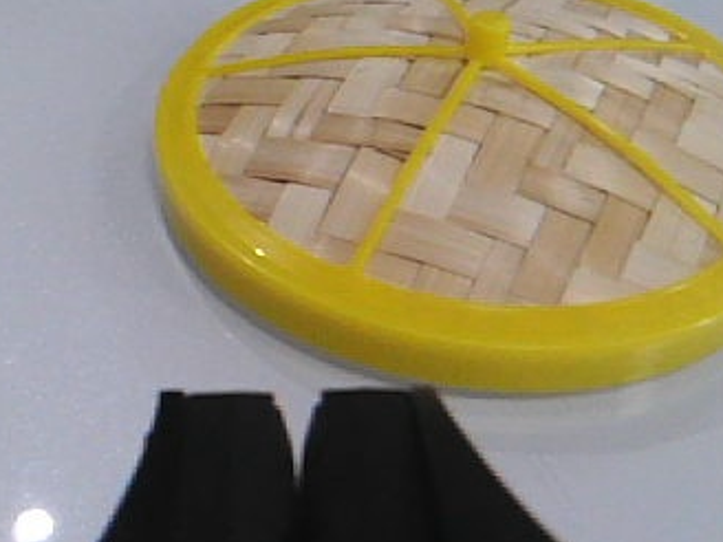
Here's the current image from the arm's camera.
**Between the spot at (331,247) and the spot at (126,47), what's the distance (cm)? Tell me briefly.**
A string stretched from the spot at (331,247) to the spot at (126,47) would measure 16.4cm.

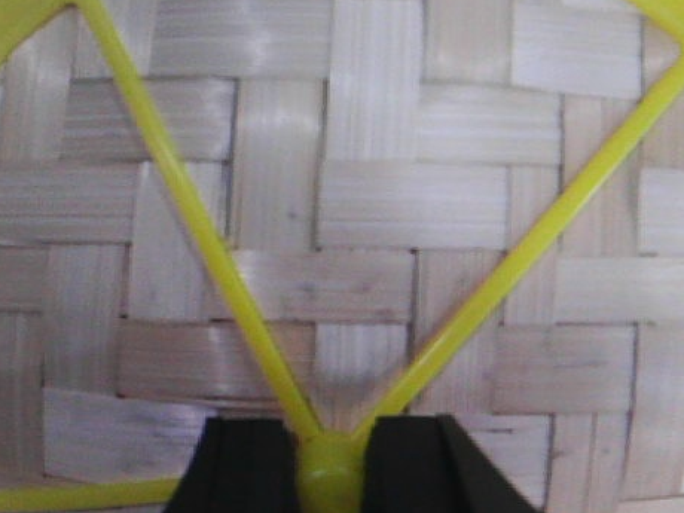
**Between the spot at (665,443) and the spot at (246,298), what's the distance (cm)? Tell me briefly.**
A string stretched from the spot at (665,443) to the spot at (246,298) would measure 7.8cm.

